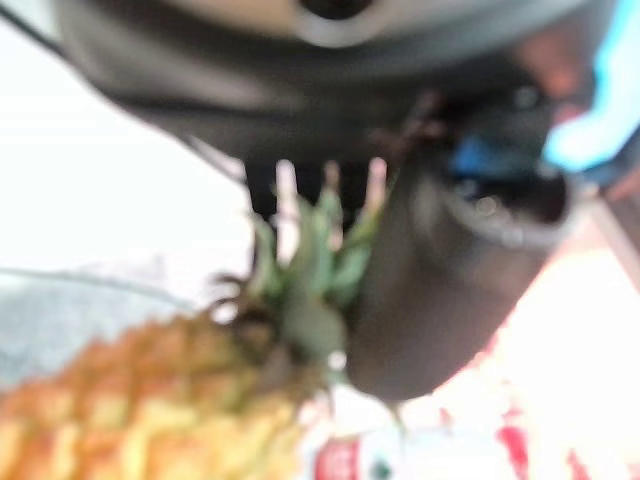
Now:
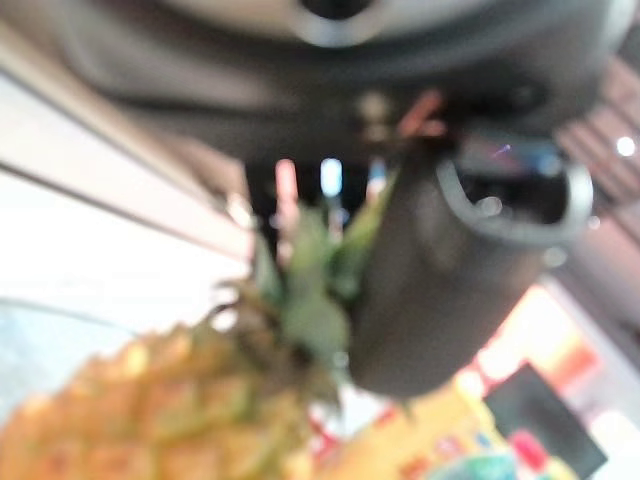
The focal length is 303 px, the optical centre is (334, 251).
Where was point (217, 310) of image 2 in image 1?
on the gripper
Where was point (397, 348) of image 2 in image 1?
on the gripper
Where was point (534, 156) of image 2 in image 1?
moved
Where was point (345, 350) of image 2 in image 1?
moved
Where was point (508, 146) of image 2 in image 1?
moved
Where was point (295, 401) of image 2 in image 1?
moved
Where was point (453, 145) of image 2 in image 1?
on the gripper
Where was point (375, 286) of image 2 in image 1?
on the gripper
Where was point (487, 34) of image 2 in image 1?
on the gripper
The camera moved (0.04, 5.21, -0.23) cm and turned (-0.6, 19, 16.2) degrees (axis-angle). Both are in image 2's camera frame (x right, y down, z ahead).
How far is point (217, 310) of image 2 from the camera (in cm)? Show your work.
Same point in image 1: it moves with the camera, so can't triangulate
Depth by eye ~ 10.6 cm
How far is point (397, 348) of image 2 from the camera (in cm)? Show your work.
Same point in image 1: it moves with the camera, so can't triangulate
Depth by eye ~ 6.7 cm
